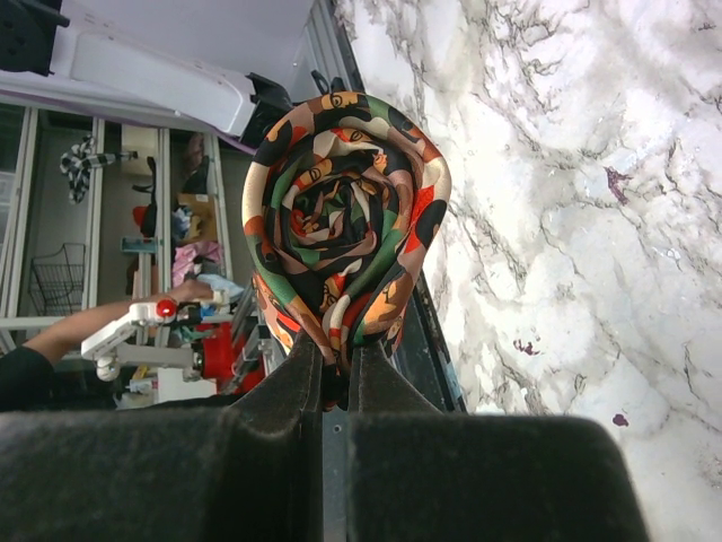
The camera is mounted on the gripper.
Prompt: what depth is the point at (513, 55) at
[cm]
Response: 35.0 centimeters

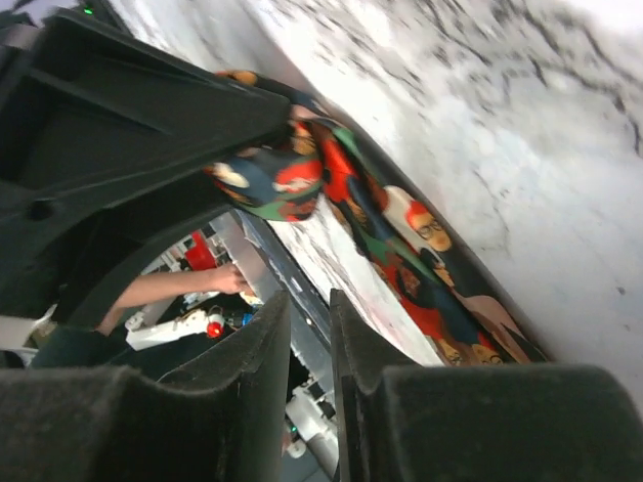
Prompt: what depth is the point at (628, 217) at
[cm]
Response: 6.7 centimeters

